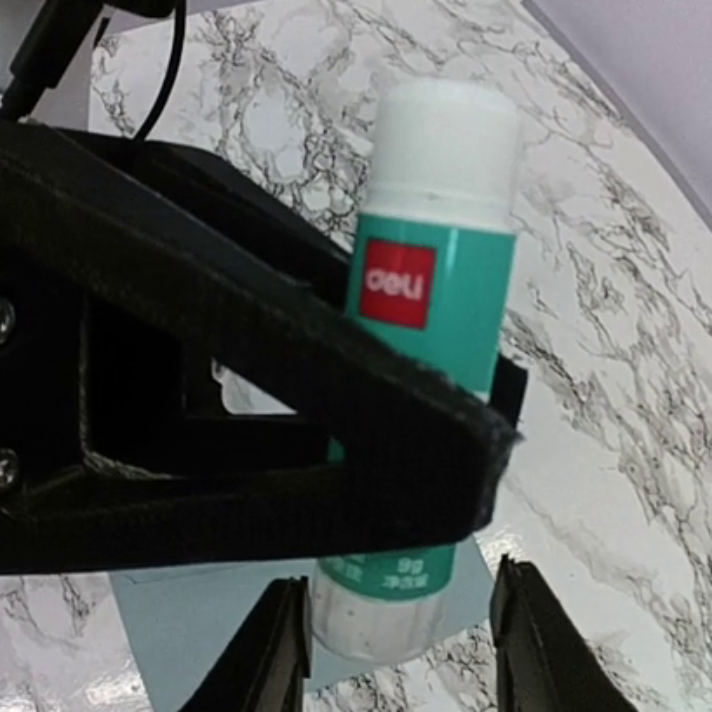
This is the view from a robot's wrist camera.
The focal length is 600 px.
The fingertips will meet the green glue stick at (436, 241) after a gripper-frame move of 0 cm right, 7 cm up and 0 cm back.
